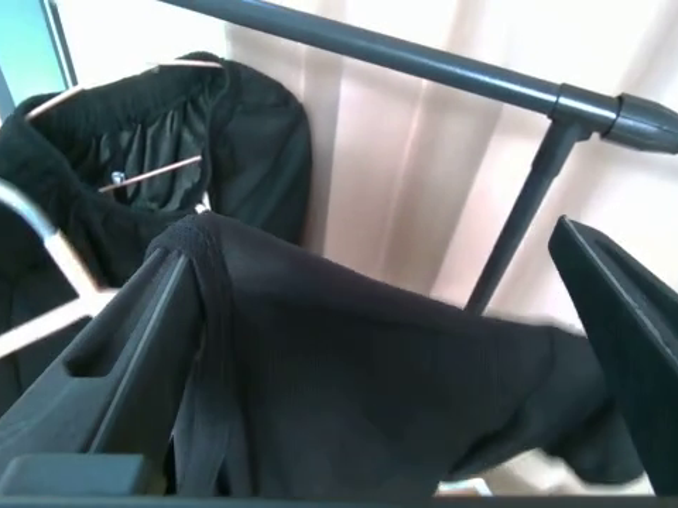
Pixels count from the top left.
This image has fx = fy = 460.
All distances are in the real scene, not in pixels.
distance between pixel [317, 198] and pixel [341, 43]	41 centimeters
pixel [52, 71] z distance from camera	110 centimeters
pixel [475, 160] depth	64 centimeters
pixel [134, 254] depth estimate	56 centimeters
